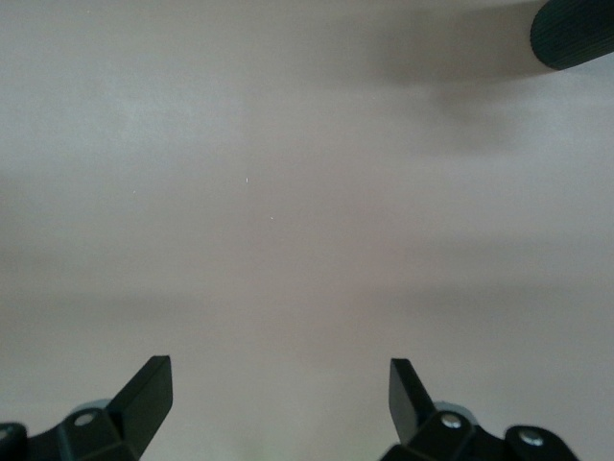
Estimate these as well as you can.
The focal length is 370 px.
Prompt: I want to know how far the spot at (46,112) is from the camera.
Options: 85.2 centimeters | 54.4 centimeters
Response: 54.4 centimeters

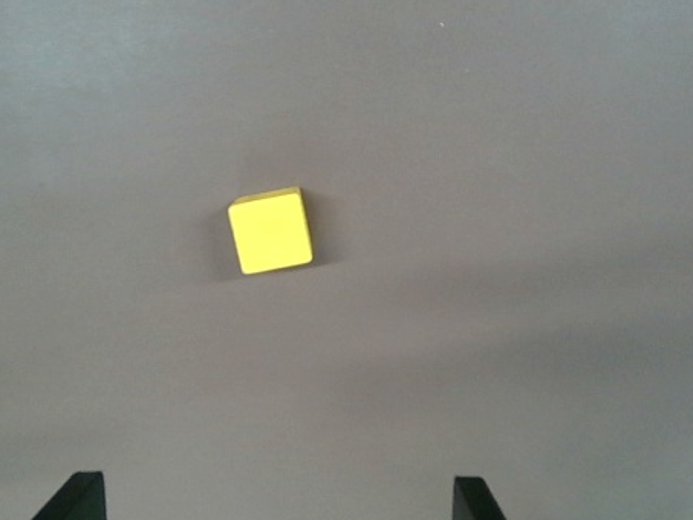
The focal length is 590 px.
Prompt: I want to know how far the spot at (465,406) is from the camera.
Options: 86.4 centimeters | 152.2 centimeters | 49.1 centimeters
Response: 49.1 centimeters

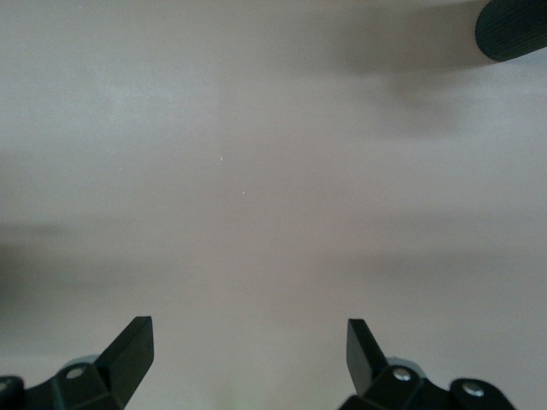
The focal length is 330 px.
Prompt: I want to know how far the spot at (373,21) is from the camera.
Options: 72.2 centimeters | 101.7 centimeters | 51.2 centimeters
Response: 51.2 centimeters

